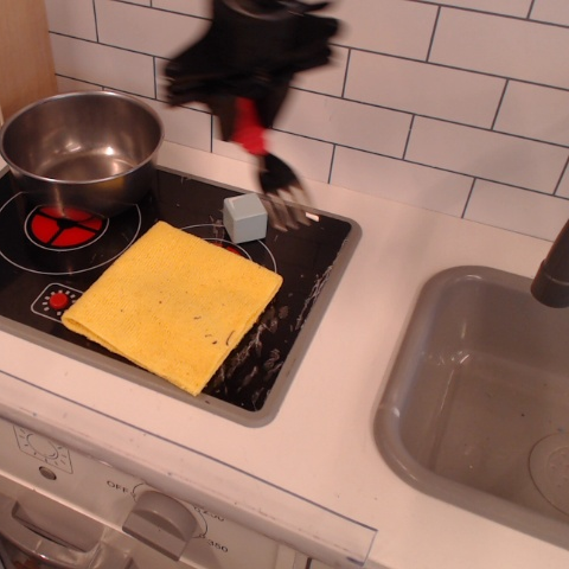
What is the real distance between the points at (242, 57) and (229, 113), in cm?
4.3
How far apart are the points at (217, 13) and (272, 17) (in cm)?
5.4
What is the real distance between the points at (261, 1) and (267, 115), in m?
0.10
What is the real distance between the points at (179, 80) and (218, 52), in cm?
2.7
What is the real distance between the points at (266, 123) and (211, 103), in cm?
4.7
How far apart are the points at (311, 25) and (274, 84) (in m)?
0.04
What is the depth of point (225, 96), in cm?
39.5
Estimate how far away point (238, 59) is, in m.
0.38
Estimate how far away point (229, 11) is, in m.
0.36
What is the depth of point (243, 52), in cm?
36.9
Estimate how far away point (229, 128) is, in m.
0.43
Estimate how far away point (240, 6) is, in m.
0.34
